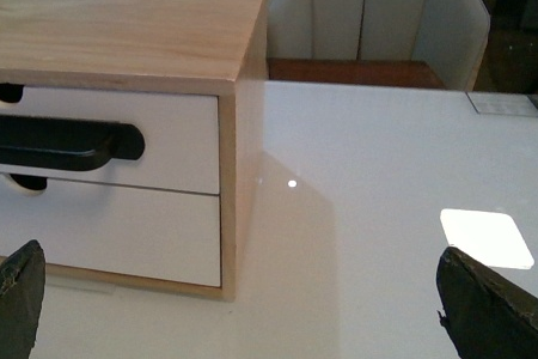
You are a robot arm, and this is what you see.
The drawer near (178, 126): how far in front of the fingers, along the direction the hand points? 21.5 cm.
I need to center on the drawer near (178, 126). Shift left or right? Left.
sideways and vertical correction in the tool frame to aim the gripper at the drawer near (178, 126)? Left 2.4 cm, down 7.7 cm.
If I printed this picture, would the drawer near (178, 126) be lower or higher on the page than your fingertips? Higher.
